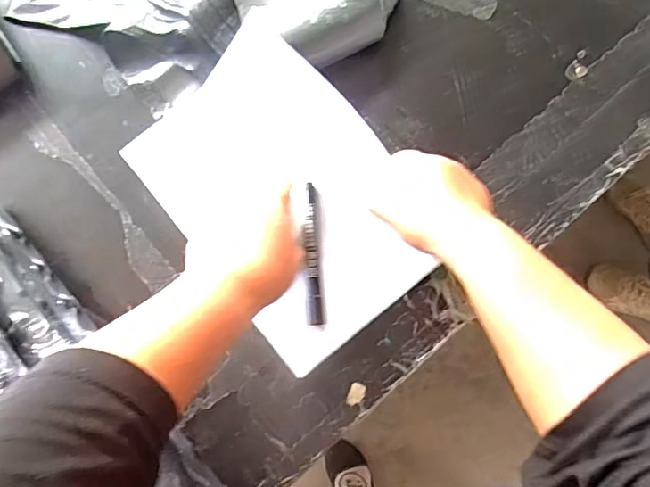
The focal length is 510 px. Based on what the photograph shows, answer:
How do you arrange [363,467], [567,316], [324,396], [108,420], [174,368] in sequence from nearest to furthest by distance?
[108,420] → [174,368] → [567,316] → [324,396] → [363,467]

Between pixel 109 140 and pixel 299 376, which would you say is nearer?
pixel 299 376

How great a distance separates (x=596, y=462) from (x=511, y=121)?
1.202 ft

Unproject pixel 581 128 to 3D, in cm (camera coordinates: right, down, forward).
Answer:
(28.0, -12.5, 56.6)

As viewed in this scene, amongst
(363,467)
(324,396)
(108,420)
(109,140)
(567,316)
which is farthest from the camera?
(363,467)

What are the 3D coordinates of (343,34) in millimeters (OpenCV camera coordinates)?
(20, -223, 550)

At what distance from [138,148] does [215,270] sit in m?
0.23

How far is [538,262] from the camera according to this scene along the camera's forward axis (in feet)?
1.28

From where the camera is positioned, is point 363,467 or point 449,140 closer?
point 449,140

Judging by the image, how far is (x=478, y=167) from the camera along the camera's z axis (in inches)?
21.89

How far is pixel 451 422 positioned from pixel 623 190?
972 millimetres

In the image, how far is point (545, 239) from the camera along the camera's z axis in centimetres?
53.5

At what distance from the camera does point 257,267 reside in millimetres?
364

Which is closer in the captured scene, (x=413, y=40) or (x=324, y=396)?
(x=324, y=396)

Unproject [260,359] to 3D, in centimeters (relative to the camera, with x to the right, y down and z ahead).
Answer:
(-6.1, 11.0, 47.8)

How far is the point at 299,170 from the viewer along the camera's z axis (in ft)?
1.69

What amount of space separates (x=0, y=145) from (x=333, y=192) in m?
0.35

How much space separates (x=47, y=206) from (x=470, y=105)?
18.16 inches

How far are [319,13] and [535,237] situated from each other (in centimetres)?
32.4

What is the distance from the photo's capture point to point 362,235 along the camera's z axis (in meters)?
0.51

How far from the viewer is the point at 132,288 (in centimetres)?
49.3

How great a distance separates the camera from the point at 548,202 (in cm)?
54.8

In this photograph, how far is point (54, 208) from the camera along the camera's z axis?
0.51 m
